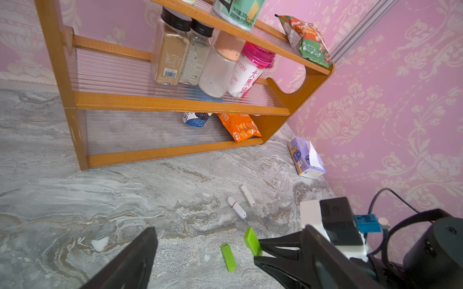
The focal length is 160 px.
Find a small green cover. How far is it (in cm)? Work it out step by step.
Location: (251, 240)
Edges: (246, 230), (258, 255)
Size in pixels = √((258 − 246)² + (255 − 230)²) = 28 px
Actual size ≈ 3.9 cm
Distance = focal length × actual size / size in pixels = 160 × 3.9 / 28 = 22.3 cm
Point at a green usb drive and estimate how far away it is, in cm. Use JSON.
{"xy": [227, 253], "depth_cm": 32.5}
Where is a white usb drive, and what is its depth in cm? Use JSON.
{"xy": [234, 204], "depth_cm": 39.2}
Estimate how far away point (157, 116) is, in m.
0.438
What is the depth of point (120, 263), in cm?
6.7
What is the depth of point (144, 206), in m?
0.307
